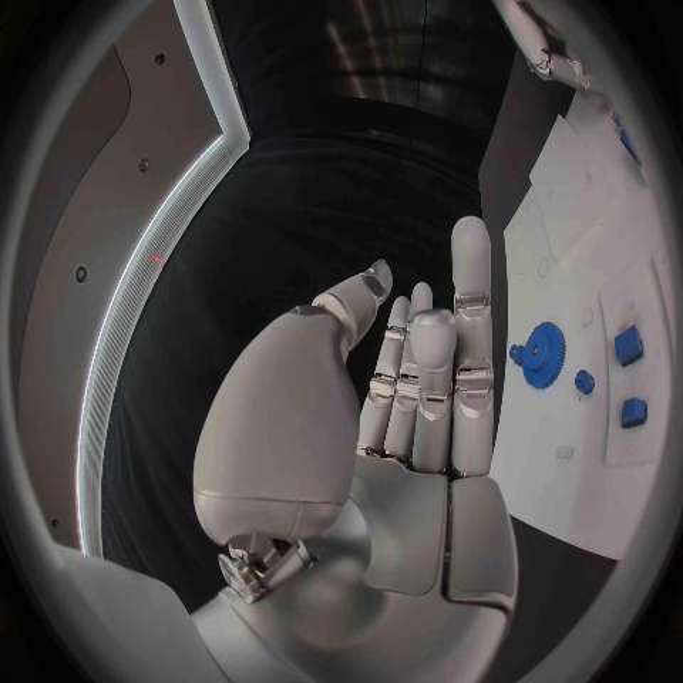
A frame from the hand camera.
Order the spot at (345, 179) and the spot at (185, 456) by distance to the camera: which is closest?
Answer: spot at (185, 456)
how far away is the spot at (312, 246) from the spot at (286, 170)
Report lengths in centimeters. Just the number.
Answer: 54.7
What's the z-distance of the spot at (286, 170) from the camera, in centimeters? Just the number.
Answer: 90.8
What's the distance to the spot at (312, 246) from the camera position, in centimeters? Just the number.
Answer: 72.7
